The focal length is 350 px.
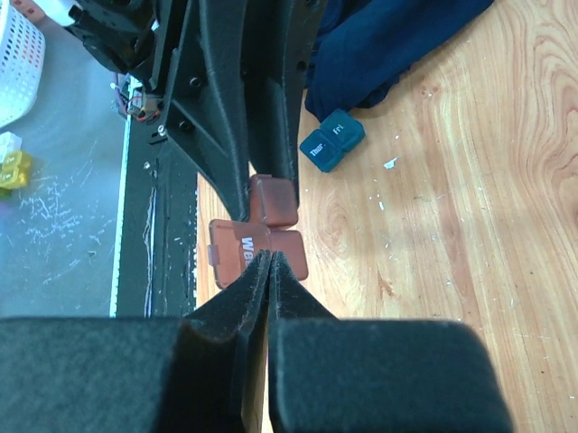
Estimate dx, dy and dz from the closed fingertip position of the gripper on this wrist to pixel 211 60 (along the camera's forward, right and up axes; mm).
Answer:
(11, -28, 90)

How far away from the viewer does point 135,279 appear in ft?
1.393

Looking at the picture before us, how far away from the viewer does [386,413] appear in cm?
2.9

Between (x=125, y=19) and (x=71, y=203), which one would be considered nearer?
(x=125, y=19)

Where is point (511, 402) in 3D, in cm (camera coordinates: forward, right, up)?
(25.1, 16.3, -13.6)

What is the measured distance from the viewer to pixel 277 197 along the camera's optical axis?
17.8 cm

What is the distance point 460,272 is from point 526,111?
15.1 cm

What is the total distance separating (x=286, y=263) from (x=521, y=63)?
0.316 metres

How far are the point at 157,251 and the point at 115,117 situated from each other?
0.240 m

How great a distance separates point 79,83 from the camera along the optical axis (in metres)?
0.595

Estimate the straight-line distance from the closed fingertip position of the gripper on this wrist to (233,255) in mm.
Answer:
25

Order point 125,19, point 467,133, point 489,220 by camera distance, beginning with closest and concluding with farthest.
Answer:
point 125,19, point 489,220, point 467,133

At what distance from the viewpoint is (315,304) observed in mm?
90

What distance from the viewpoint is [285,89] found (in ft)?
0.612

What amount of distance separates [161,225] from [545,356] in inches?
15.58

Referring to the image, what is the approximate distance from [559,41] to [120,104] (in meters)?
0.537

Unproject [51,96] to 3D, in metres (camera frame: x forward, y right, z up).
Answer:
(0.619, -0.418, 0.210)

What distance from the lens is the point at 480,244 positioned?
0.286 metres

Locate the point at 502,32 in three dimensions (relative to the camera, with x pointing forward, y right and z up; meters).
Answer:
(0.324, 0.201, 0.170)

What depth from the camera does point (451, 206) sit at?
30.3 cm

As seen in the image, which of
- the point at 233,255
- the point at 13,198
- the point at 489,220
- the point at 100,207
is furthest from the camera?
the point at 13,198

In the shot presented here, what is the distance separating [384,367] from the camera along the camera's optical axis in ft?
0.103

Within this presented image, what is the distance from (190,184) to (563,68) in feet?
1.273

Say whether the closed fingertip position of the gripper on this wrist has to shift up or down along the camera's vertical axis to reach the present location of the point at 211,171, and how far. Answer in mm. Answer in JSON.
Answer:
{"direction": "up", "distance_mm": 44}

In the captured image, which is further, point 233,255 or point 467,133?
point 467,133

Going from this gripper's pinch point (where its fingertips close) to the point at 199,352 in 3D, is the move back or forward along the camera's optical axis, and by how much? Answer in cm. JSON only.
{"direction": "back", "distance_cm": 10.5}

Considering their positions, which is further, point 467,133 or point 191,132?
point 467,133
